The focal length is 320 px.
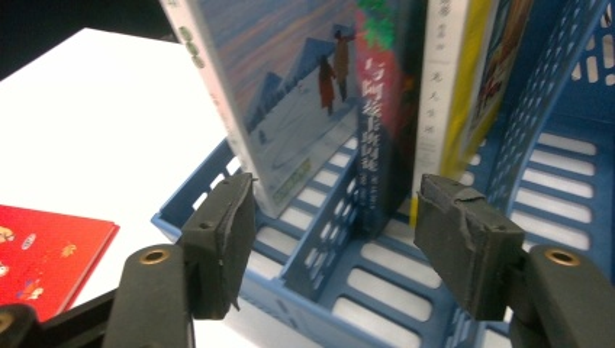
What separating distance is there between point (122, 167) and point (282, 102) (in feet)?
0.72

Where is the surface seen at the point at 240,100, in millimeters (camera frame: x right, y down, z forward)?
(-38, -41, 177)

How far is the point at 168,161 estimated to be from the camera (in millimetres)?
327

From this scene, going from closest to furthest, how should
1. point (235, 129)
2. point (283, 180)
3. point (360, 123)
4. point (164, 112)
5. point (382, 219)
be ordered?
point (360, 123) < point (235, 129) < point (382, 219) < point (283, 180) < point (164, 112)

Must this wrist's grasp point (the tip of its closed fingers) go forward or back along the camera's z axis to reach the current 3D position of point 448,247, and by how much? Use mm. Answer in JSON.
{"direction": "back", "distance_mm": 30}

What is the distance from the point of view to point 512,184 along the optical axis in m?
0.16

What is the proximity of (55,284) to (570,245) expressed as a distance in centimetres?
38.7

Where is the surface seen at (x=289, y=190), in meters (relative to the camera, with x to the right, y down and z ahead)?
(-0.015, 0.013, 0.260)

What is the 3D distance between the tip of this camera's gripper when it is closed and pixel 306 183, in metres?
0.17

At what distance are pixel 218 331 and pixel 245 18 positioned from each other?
0.20m

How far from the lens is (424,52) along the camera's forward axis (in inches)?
5.80

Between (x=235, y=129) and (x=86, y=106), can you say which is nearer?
(x=235, y=129)

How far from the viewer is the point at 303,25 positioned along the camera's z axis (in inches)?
7.62

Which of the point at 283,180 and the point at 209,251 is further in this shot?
the point at 283,180

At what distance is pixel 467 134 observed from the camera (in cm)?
21.5

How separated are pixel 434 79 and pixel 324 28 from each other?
0.323 feet

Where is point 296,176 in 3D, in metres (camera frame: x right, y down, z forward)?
(-0.009, 0.002, 0.260)

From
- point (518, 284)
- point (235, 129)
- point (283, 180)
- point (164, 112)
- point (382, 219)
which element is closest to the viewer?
point (518, 284)

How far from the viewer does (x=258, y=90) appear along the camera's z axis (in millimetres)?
186

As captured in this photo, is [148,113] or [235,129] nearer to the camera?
[235,129]

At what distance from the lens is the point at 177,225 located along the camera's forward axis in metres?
0.19

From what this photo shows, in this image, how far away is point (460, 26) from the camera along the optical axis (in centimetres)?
12.2

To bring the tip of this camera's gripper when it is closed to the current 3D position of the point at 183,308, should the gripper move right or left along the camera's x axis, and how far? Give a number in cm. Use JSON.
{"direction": "left", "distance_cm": 3.0}

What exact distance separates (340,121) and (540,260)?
0.23 meters

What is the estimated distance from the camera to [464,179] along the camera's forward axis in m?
0.27

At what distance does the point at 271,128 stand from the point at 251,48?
0.06 m

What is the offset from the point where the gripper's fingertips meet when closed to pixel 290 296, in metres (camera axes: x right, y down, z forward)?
(-0.016, 0.047, 0.026)
